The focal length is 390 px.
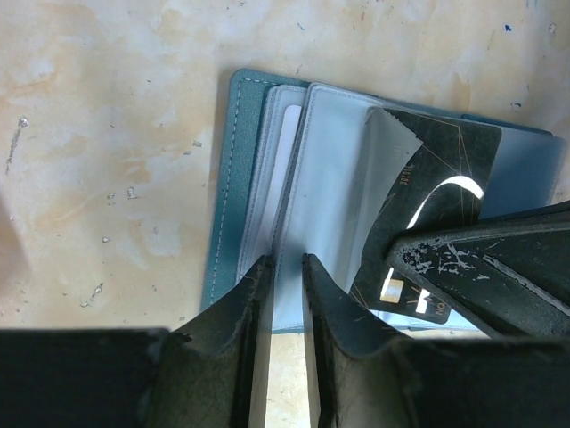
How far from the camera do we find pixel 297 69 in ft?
0.458

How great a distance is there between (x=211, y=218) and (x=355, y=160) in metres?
0.061

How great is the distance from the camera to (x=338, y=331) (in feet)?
0.254

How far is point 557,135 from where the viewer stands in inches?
7.48

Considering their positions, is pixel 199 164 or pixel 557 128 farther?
pixel 557 128

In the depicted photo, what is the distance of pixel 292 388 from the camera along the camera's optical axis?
0.597 feet

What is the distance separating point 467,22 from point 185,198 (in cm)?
13.4

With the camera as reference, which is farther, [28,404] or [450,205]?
[450,205]

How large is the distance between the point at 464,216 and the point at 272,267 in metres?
0.085

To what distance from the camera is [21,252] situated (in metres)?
0.128

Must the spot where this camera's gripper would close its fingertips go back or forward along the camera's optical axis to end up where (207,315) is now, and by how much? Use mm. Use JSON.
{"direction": "back", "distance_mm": 63}

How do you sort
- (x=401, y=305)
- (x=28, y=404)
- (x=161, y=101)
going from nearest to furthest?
(x=28, y=404), (x=161, y=101), (x=401, y=305)

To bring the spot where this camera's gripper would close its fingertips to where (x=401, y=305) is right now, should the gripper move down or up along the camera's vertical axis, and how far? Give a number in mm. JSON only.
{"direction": "down", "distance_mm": 22}

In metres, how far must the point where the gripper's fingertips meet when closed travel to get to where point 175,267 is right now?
0.042

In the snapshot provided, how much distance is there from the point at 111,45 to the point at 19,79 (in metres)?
0.029

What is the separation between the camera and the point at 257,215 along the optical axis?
149 mm

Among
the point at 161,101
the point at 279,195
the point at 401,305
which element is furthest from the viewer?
the point at 401,305

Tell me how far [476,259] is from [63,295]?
15.4cm

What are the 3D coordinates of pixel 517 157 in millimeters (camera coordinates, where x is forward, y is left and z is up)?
(177, -108, 26)

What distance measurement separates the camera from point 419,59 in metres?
0.154

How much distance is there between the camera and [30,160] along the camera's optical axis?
121 millimetres

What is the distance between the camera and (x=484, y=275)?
0.148 m

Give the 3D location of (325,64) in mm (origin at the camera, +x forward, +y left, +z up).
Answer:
(142, -15, 55)

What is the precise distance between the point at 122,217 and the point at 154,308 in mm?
38

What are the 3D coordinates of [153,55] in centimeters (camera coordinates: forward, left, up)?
(12.4, 4.2, 5.1)

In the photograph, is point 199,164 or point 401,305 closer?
point 199,164

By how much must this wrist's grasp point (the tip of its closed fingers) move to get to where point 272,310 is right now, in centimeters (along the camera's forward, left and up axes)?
(0.9, 0.5, -2.1)
